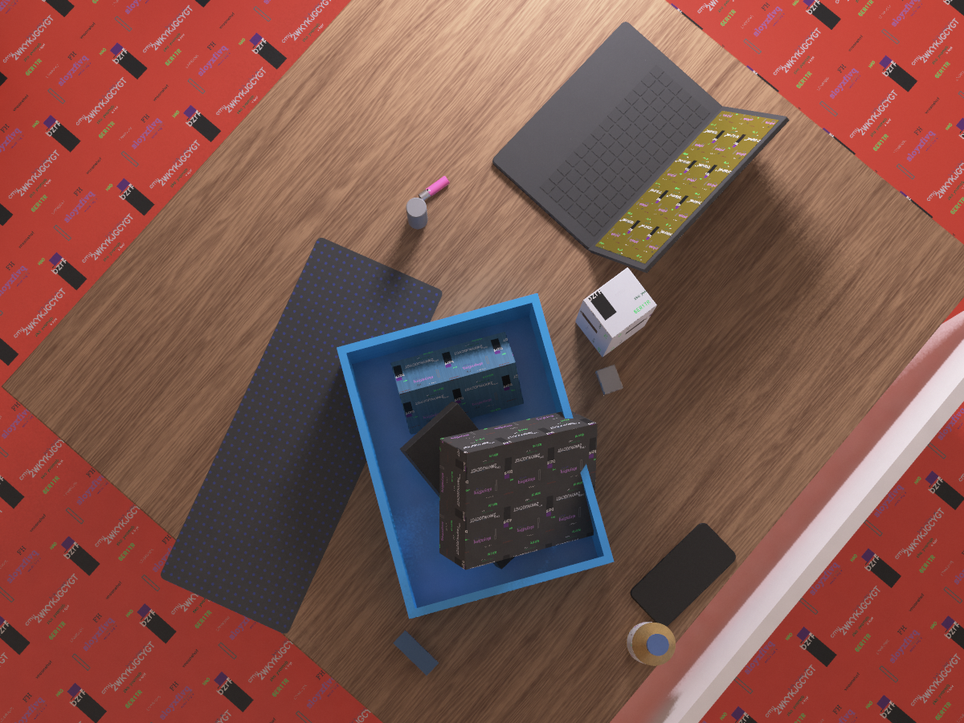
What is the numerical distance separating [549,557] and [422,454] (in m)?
0.26

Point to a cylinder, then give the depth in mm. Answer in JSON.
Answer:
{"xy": [417, 213], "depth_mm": 2602}

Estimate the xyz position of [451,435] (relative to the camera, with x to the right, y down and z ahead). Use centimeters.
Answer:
(-4.4, 10.5, 252.8)

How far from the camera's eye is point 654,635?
95.96 inches

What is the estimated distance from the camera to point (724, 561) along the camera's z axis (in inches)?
102.64

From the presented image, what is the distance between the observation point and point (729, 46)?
141.04 inches

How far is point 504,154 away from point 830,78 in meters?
1.14

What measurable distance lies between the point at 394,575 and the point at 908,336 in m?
0.85

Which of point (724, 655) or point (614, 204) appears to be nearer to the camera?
point (724, 655)

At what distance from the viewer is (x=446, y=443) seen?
7.958ft

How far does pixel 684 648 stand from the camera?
9.373ft

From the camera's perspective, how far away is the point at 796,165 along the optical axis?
106.30 inches

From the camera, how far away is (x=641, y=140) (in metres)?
2.69

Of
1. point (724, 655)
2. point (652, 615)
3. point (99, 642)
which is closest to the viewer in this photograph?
point (724, 655)

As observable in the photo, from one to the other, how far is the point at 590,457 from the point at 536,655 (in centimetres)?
31.4

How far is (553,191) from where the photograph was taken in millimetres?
2679

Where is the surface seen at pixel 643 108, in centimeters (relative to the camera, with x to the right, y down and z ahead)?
(24.6, -38.7, 269.8)

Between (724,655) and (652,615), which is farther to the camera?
(652,615)
